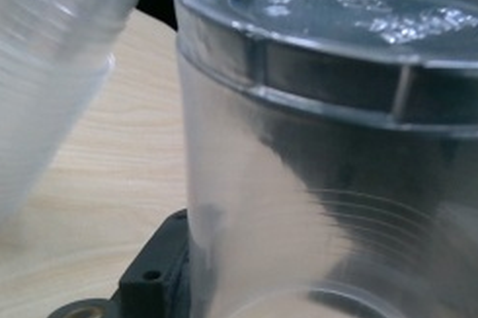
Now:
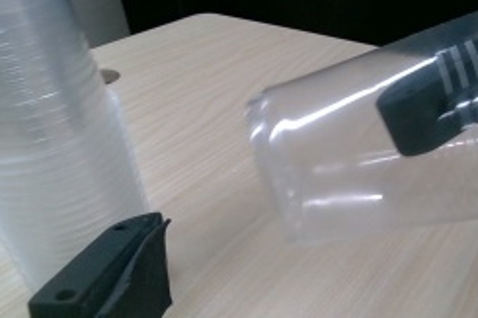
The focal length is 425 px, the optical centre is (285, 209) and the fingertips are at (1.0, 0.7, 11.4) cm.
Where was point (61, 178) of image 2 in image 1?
[0, 83]
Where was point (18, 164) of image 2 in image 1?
out of view
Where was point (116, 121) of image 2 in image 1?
[95, 81]
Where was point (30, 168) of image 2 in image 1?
out of view
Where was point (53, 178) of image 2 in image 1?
out of view
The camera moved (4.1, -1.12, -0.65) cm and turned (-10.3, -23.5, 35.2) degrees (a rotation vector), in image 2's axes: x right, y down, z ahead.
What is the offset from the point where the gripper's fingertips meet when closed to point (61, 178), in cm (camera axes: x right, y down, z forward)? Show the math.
Same point in image 1: (0, 83)
Lens distortion: small
Without the rotation = (0, 83) rotated by (10.3, 23.5, -35.2) degrees = (158, 147)
Parallax in x = 158 - 61 = 97 px
Pixels from centre = 158 - 285 = -127 px
Depth = (focal length * move right - pixels from centre * move ahead) / parallax = (425 * 4.1 - (-127) * (-0.65)) / 97 = (1742.5 - 82.55) / 97 = 1659.95 / 97 = 17.1 cm
Right of the camera = (x - centre x) * depth / focal length = (61 - 285) * 17.1 / 425 = -9.0 cm
Down from the camera = (y - centre y) * depth / focal length = (178 - 209) * 17.1 / 425 = -1.2 cm
Offset = (right, down, depth) - fingertips = (-9.0, -1.2, 17.1) - (1.0, 0.7, 11.4) = (-10.0, -1.9, 5.7) cm
Between the fingers? no
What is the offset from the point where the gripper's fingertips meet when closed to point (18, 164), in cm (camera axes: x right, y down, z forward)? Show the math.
Same point in image 1: out of view, so can't triangulate
Depth ~ 16.2 cm
Right of the camera = (x - centre x) * depth / focal length = (18 - 285) * 16.2 / 425 = -10.2 cm
Down from the camera = (y - centre y) * depth / focal length = (164 - 209) * 16.2 / 425 = -1.7 cm
Offset = (right, down, depth) - fingertips = (-10.2, -1.7, 16.2) - (1.0, 0.7, 11.4) = (-11.2, -2.4, 4.8) cm
Between the fingers? no
